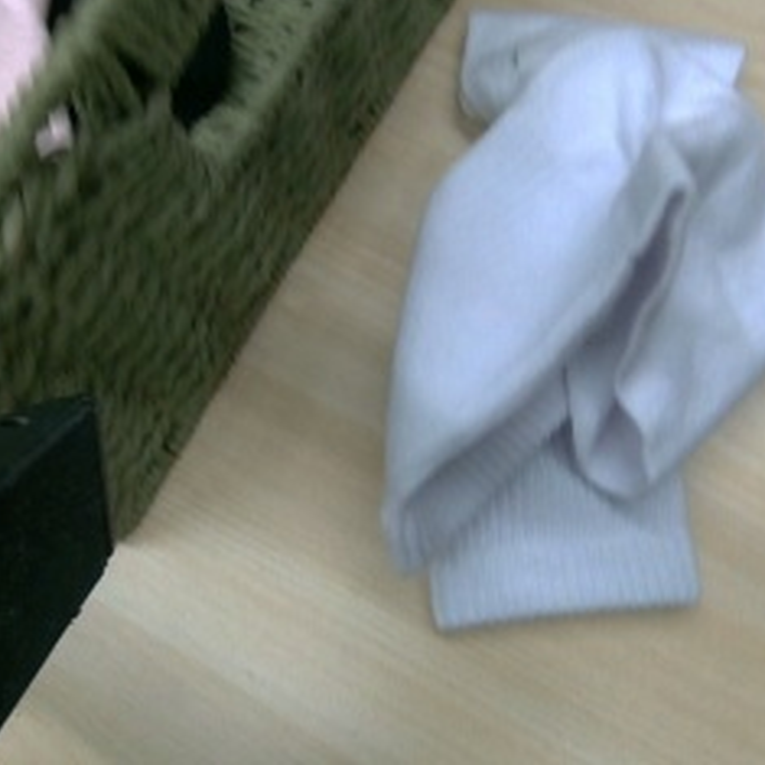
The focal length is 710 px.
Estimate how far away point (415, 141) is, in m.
0.219
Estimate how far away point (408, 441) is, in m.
0.169
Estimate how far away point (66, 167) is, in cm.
10.7
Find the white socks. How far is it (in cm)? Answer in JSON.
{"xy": [587, 333], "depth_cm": 16.8}
